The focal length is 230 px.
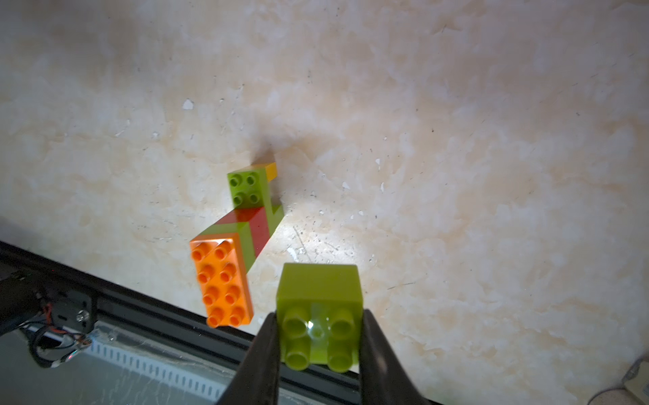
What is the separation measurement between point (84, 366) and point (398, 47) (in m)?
0.620

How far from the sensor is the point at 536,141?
0.232 meters

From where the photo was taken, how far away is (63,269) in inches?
13.06

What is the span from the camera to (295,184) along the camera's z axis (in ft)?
0.874

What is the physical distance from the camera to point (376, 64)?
9.07 inches

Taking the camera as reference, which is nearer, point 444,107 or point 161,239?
point 444,107

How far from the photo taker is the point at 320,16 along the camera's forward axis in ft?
0.740

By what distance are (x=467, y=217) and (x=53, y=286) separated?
561 mm

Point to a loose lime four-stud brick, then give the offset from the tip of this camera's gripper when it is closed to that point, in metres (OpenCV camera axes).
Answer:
(319,309), offset (0.000, -0.012, -0.012)

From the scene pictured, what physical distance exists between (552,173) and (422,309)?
0.199 metres

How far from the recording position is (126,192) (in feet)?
0.957

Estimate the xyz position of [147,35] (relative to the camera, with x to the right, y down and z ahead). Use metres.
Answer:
(-0.183, -0.162, 0.246)

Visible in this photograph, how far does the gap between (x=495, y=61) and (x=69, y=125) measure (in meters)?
0.482

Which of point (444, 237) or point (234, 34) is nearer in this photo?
point (234, 34)

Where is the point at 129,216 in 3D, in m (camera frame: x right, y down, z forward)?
(-0.246, 0.027, 0.299)

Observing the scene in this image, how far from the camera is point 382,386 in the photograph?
6.0 centimetres

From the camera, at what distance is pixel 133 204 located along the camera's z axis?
29.5 cm

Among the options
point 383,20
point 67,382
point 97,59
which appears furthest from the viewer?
point 67,382
